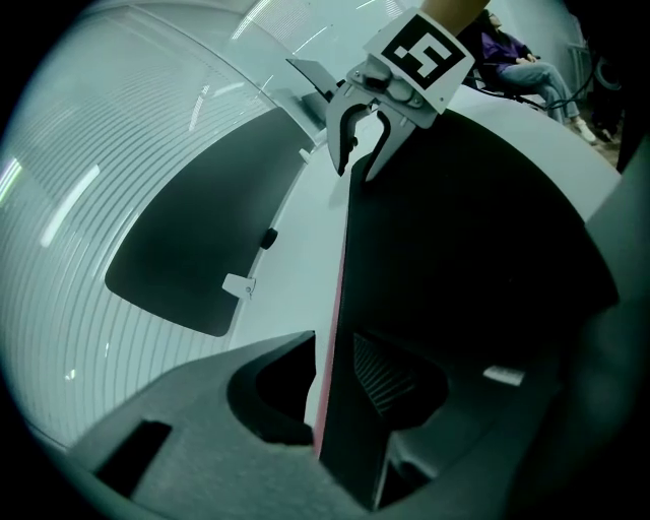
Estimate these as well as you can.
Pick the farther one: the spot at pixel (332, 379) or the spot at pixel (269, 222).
The spot at pixel (269, 222)

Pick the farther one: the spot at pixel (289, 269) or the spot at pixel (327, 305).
The spot at pixel (289, 269)

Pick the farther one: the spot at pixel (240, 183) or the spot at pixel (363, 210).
The spot at pixel (240, 183)

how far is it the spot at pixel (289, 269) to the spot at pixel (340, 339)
13.9 cm

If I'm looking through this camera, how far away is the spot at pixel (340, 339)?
12.5 cm

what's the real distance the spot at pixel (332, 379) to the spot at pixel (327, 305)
6.9 cm

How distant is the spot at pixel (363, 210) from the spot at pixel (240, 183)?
30.4 cm

